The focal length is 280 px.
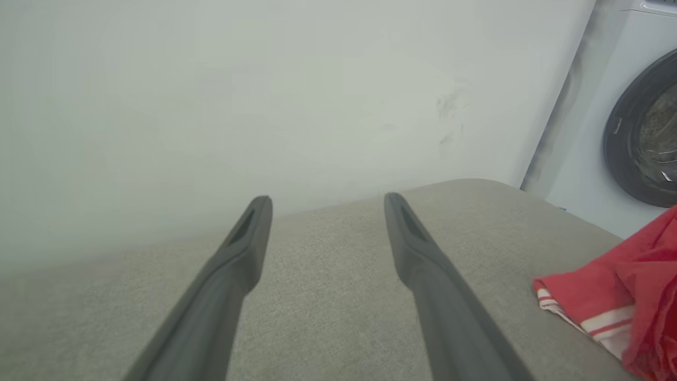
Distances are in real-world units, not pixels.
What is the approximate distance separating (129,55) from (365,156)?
1.428 ft

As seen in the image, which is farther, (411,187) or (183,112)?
(411,187)

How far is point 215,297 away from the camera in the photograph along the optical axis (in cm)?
6.7

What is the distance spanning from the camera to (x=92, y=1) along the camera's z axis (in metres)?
0.313

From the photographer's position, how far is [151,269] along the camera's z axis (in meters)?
0.281

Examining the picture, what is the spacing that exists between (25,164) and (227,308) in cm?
47.2

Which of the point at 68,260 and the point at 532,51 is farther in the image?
the point at 532,51

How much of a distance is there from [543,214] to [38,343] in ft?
1.995

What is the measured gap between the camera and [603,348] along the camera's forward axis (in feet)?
0.754

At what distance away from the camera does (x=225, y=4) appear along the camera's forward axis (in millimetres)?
380

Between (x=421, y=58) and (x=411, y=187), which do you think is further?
(x=411, y=187)

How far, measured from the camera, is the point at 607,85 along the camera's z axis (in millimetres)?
784

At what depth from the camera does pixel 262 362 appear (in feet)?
0.656

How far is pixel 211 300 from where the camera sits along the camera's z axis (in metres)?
0.066

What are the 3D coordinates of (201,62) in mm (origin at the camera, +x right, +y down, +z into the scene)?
(-196, -183, 397)

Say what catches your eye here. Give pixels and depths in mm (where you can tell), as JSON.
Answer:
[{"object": "pale wall", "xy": [233, 87], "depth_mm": 431}, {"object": "garment", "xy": [650, 296]}, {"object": "washing machine door", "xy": [667, 121]}]

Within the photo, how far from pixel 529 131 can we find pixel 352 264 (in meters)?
0.916

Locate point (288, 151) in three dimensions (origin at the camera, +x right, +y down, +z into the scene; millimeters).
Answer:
(-93, -74, 525)
